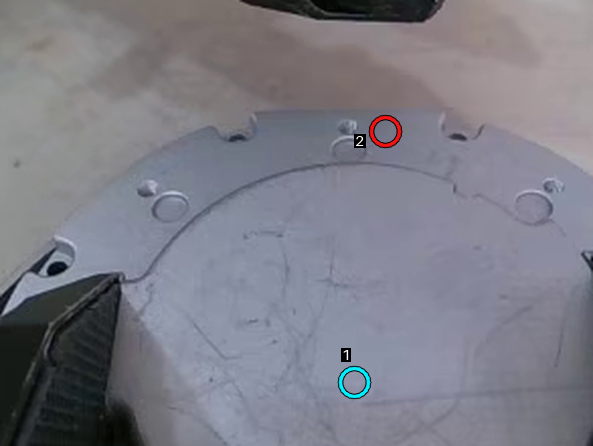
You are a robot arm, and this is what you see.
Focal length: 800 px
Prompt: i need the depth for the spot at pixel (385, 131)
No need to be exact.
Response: around 0.12 meters

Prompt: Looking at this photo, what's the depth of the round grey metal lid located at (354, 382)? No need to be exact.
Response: around 0.09 meters

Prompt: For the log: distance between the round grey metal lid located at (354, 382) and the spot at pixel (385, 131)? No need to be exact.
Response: around 0.04 meters

